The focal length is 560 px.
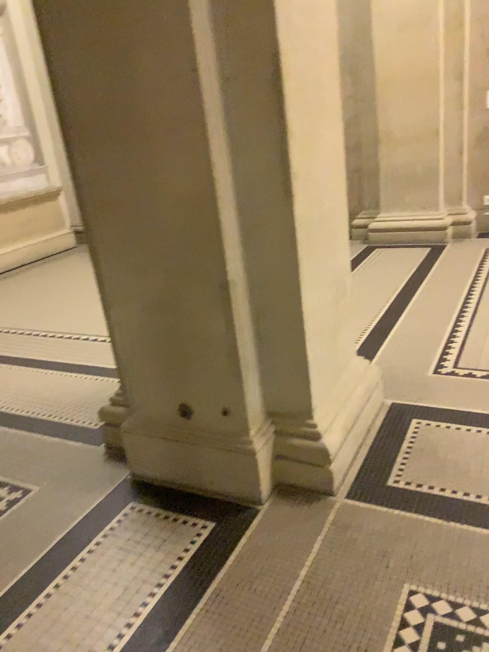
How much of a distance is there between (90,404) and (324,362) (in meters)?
1.44

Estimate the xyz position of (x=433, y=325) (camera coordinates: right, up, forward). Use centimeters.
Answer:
(113, 0, 337)

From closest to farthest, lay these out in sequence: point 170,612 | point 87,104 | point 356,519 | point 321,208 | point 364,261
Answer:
point 170,612
point 87,104
point 356,519
point 321,208
point 364,261

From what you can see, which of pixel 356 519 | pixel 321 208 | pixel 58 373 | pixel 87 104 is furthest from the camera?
pixel 58 373

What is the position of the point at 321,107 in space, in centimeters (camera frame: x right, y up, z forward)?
(28, 79, 203)

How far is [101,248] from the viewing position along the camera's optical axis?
1970mm

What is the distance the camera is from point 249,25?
64.8 inches

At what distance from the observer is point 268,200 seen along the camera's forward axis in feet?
5.95

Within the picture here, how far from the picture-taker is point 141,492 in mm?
2226

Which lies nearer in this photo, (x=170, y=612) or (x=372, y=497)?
(x=170, y=612)

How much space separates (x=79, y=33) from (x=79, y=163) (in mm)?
390

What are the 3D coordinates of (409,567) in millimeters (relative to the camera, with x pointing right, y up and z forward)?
(497, -727, 1705)

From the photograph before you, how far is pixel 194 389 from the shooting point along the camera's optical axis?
203 cm

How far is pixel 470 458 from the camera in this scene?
215cm

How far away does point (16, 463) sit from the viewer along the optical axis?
2558 mm

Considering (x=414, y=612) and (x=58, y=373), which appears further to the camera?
(x=58, y=373)

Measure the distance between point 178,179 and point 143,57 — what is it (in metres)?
0.36

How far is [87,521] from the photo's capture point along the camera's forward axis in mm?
2096

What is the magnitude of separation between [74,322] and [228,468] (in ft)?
8.78

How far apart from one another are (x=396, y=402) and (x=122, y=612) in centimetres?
152

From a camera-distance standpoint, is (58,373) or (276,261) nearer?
(276,261)

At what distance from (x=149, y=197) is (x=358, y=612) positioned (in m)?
1.38

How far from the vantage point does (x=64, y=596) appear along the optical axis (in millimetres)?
1779
